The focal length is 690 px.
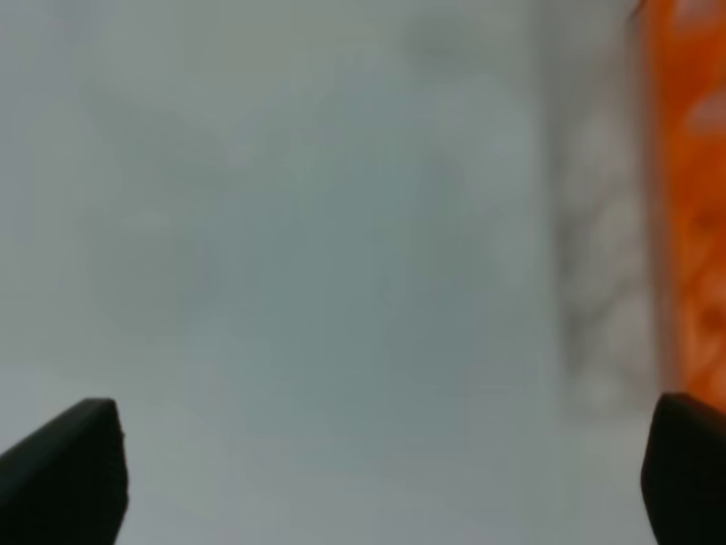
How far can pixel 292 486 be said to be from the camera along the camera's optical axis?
0.842 ft

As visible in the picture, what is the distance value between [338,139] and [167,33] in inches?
2.69

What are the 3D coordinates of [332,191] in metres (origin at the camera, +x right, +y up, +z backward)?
(-0.013, 0.031, -0.248)

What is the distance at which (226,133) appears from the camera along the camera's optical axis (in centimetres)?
24.3

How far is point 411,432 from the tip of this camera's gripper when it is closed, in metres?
0.14

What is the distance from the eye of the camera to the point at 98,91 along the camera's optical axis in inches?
9.36

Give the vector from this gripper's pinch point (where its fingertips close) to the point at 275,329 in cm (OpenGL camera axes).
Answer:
(-3.8, 1.1, -12.7)

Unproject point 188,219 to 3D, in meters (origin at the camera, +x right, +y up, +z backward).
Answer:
(-0.064, 0.020, -0.245)

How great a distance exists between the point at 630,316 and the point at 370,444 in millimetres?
109

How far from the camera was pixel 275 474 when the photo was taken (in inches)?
10.06

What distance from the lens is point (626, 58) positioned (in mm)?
254

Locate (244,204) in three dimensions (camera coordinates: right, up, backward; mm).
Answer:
(-45, 26, -246)

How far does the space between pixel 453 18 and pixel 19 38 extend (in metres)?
0.15

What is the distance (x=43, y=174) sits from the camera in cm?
23.9

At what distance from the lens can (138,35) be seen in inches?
9.36

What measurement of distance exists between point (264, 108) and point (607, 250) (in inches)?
5.36

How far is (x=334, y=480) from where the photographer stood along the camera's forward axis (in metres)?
0.26

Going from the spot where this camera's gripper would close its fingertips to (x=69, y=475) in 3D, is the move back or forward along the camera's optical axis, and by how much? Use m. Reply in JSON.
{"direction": "back", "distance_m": 0.033}

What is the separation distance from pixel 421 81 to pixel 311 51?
0.04 meters

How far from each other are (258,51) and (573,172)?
4.79 inches

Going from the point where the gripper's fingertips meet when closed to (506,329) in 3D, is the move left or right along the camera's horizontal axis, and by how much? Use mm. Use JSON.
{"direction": "right", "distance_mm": 48}

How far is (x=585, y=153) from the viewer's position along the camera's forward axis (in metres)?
0.26
